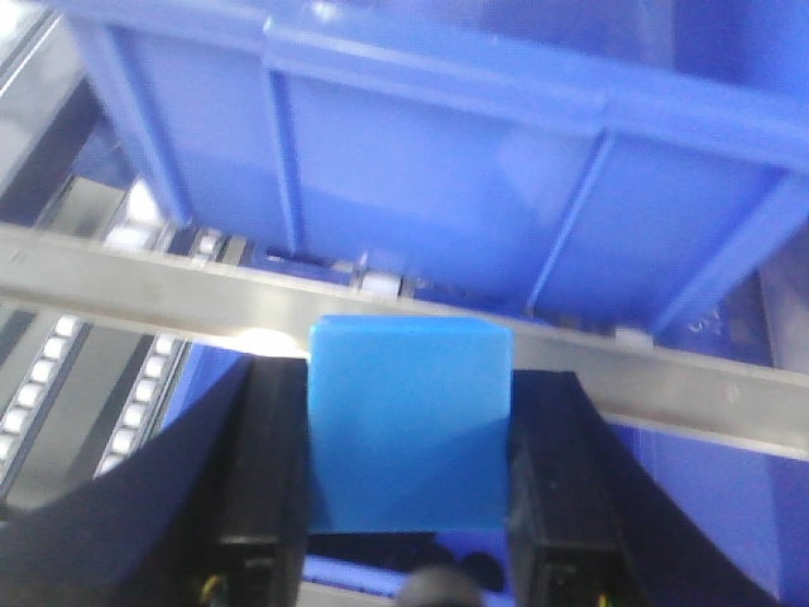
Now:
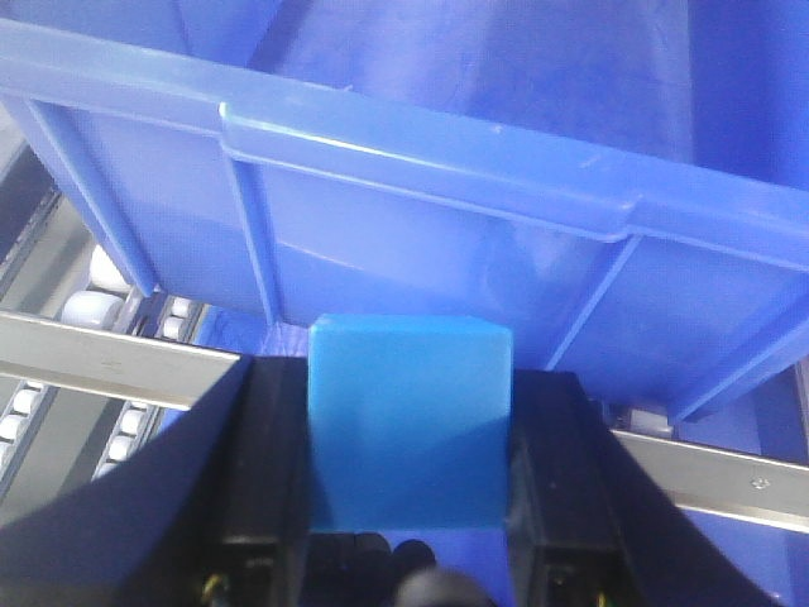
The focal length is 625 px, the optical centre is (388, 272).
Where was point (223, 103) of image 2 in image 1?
[266, 15]
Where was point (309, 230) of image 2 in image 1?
[331, 150]
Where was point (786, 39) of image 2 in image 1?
out of view
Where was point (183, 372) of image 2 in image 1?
[214, 296]
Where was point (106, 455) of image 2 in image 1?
[123, 430]
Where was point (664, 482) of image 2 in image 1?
[647, 396]
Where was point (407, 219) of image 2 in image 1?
[417, 132]
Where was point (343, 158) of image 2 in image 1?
[365, 63]
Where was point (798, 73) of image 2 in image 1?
[765, 28]
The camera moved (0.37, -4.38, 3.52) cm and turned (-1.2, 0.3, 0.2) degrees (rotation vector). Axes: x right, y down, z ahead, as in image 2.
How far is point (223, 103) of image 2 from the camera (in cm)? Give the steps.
Same point in image 1: (266, 15)
Lens distortion: small
Without the rotation = (266, 15) rotated by (1.2, -0.3, -0.2) degrees = (261, 0)
Shift in y = 0 − 103 = -103 px
Pixels from centre = 0 − 272 = -272 px
Depth = (focal length × move down − pixels from centre × move ahead) ÷ shift = (625 × (-4.38) − (-272) × 3.52) ÷ (-103) = (-2737.5 − (-957.44)) ÷ (-103) = -1780.06 ÷ (-103) = 17.3 cm
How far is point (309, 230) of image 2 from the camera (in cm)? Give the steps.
Same point in image 1: (331, 150)
Lens distortion: small
Without the rotation = (331, 150) rotated by (1.2, -0.3, -0.2) degrees = (327, 136)
Shift in y = 136 − 230 = -94 px
Pixels from centre = 136 − 272 = -136 px
Depth = (focal length × move down − pixels from centre × move ahead) ÷ shift = (625 × (-4.38) − (-136) × 3.52) ÷ (-94) = (-2737.5 − (-478.72)) ÷ (-94) = -2258.78 ÷ (-94) = 24.0 cm
